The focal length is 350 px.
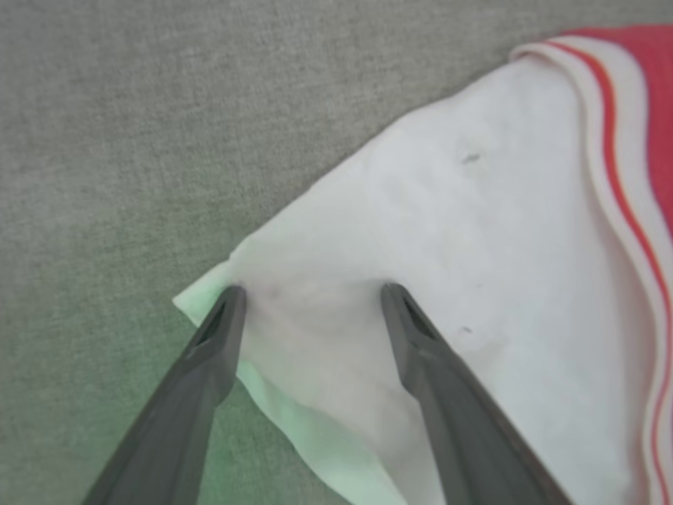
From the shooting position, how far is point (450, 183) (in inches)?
4.17

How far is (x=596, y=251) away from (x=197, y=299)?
12.6 cm

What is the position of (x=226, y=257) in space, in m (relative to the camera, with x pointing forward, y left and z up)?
(0.104, 0.034, -0.001)

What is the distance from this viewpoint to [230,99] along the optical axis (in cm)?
10.2

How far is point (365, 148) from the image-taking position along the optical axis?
4.08 inches

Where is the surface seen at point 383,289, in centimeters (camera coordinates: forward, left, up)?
(10.3, -1.4, -1.1)

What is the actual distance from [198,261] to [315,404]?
2.22 inches

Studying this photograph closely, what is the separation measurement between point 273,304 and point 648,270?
4.70 inches

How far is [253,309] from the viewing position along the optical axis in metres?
0.102

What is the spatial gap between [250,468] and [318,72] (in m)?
0.127

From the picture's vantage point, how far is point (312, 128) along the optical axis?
10.4 cm

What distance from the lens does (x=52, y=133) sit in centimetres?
10.1

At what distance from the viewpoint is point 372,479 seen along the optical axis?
0.348 feet

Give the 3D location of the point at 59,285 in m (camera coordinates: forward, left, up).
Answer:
(0.103, 0.088, -0.011)

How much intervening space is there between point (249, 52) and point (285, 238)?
0.059m

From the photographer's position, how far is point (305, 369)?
0.105 m

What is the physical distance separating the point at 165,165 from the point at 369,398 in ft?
0.312

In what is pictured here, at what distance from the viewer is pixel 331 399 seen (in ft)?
0.345
